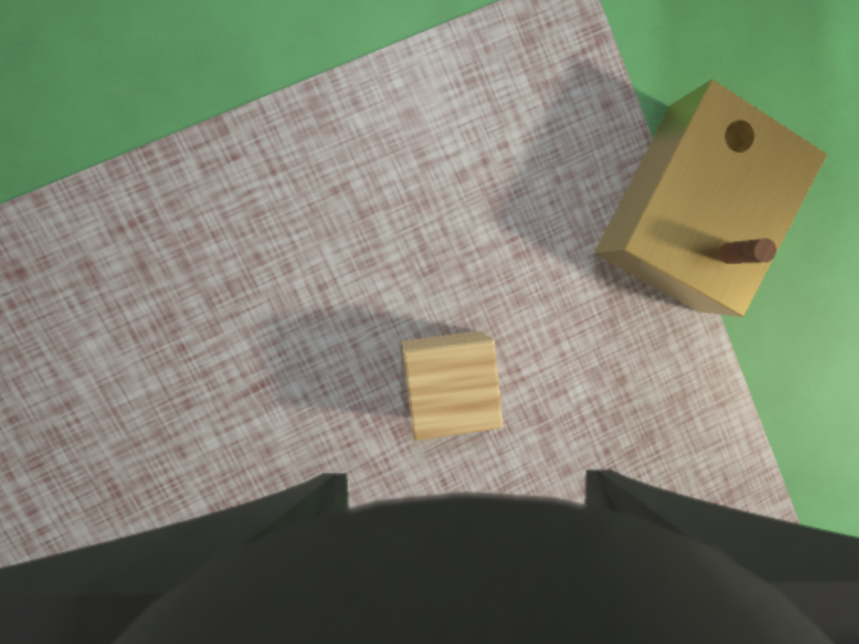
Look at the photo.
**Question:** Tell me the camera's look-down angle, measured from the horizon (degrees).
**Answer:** 84

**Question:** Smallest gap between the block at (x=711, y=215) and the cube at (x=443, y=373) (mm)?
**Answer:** 62

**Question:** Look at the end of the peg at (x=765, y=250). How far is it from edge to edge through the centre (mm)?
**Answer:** 9

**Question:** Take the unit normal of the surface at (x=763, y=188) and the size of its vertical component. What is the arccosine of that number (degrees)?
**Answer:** 0

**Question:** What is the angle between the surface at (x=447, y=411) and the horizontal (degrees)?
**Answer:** 0

